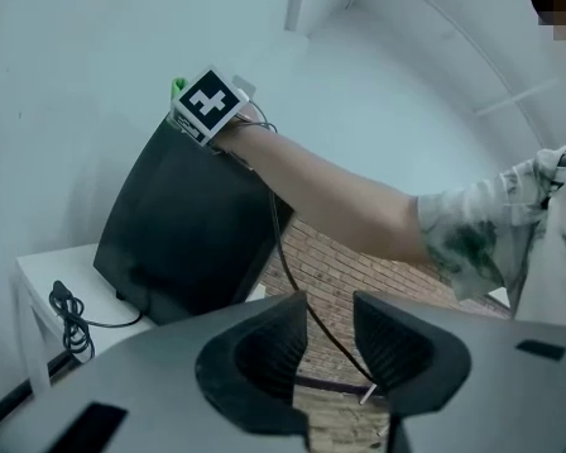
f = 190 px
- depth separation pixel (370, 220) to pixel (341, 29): 0.809 m.
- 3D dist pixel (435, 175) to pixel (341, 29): 1.487 m.
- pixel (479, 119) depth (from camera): 1.150 m.
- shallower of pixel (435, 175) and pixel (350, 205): Pixel (350, 205).
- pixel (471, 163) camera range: 1.193 m.
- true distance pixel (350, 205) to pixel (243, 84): 1.012 m.
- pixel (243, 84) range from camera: 0.862 m.
